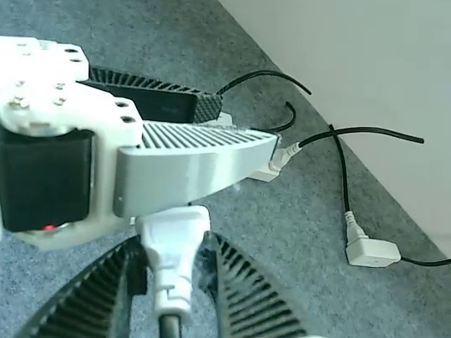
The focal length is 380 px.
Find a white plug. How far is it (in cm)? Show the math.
Pixel: (266, 174)
Endpoints: (259, 179), (297, 143)
Size in pixels = √((297 − 259)² + (179 − 143)²) = 52 px
True size ≈ 5.5 cm
Depth = focal length × true size ÷ size in pixels = 380 × 5.5 ÷ 52 = 40.2 cm
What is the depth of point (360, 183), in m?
0.472
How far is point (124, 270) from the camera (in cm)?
10.4
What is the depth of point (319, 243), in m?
0.409
